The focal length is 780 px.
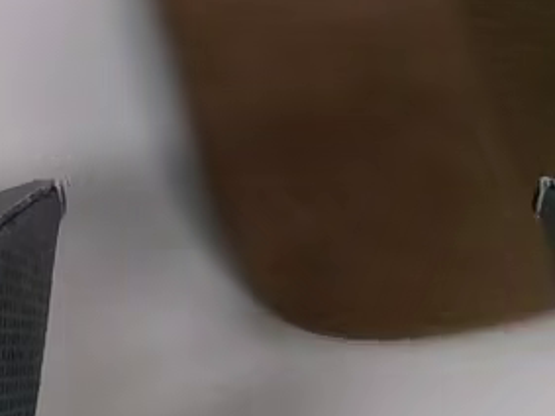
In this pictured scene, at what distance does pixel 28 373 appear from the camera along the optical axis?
8.3 cm

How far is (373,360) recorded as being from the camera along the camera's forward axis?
0.18m

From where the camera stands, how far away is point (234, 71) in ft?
0.61

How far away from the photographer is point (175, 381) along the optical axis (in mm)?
147

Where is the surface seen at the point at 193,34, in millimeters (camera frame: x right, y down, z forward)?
(-21, -43, 189)

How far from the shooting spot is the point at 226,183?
0.587ft

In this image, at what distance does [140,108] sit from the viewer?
186 mm

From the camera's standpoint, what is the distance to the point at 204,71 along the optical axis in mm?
185

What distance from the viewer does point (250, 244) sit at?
0.576 feet

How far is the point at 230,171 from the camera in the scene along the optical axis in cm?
18.0

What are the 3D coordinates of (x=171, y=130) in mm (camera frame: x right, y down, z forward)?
(-26, -19, 189)
